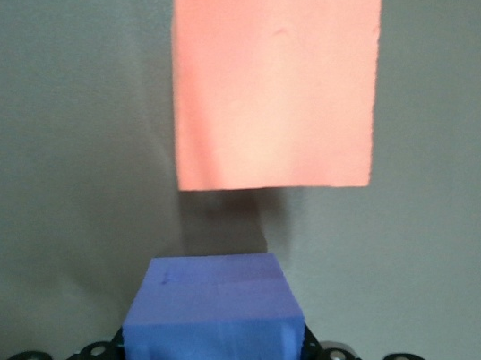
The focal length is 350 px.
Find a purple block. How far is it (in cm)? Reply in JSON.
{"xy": [213, 326], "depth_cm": 11.0}
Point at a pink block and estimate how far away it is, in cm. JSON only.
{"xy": [275, 57], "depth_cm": 9.9}
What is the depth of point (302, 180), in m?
0.108
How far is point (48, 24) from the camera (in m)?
0.138
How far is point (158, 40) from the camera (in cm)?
14.7
